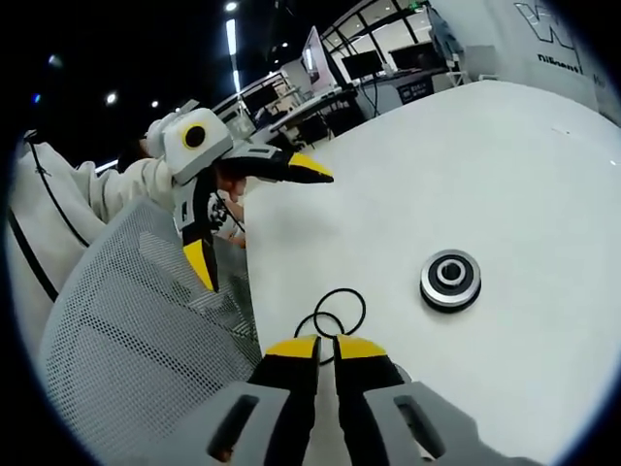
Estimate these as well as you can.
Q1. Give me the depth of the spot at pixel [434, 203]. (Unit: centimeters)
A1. 18.3 cm.

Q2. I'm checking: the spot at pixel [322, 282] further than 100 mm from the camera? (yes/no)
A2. Yes.

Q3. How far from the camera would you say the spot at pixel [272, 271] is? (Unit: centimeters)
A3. 22.9 cm.

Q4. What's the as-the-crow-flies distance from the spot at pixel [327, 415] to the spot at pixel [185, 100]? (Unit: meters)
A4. 5.066 m.

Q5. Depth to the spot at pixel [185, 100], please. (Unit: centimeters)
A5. 295.8 cm.

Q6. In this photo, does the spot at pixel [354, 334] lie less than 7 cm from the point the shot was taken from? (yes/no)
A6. No.

